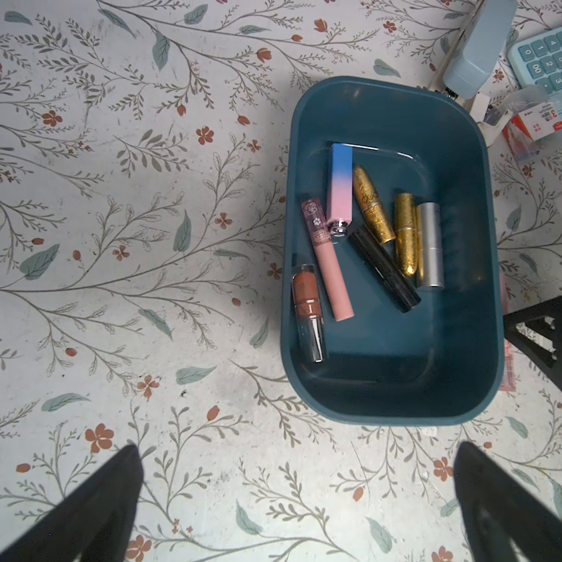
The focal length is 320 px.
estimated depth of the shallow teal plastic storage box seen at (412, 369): 11.0 inches
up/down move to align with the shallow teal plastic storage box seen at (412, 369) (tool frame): down by 4.1 inches
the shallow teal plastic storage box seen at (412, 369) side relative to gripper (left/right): right
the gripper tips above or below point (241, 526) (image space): above
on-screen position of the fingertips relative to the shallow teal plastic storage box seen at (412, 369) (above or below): below
